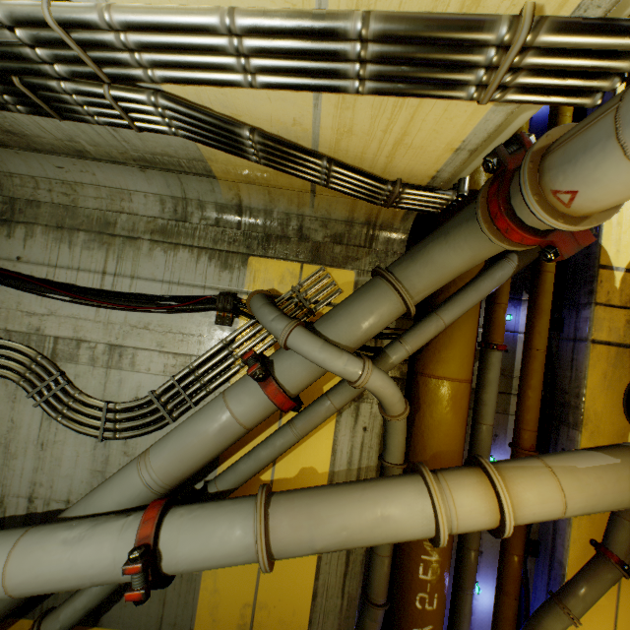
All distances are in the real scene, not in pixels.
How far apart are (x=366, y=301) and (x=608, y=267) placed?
329cm

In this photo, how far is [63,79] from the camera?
6.77 ft

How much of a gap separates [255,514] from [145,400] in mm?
1914

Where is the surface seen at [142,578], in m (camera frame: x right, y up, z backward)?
(-1.27, -1.94, -2.32)

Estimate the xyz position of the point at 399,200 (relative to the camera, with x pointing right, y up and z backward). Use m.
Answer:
(0.83, 1.13, -3.10)

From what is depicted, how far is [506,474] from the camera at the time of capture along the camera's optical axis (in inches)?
106

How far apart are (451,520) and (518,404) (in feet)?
6.97

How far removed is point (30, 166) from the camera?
11.8 ft

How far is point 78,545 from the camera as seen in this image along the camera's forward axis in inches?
99.7

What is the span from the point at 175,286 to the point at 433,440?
137 inches

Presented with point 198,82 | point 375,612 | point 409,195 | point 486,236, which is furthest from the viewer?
point 375,612

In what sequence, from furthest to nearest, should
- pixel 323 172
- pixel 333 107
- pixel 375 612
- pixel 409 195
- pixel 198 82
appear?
pixel 375 612
pixel 409 195
pixel 323 172
pixel 333 107
pixel 198 82

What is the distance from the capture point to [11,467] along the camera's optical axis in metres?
3.66

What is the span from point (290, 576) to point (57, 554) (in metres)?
2.42

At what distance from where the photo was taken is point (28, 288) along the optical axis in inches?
145

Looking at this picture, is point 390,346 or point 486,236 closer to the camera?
point 486,236

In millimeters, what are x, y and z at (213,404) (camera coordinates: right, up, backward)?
(-1011, -884, -3125)

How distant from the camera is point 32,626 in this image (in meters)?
2.95

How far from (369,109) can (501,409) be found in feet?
13.4

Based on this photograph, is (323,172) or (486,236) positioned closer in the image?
(486,236)

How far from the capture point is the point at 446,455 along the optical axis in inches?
139

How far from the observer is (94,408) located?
3703mm

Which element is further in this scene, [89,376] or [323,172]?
[89,376]
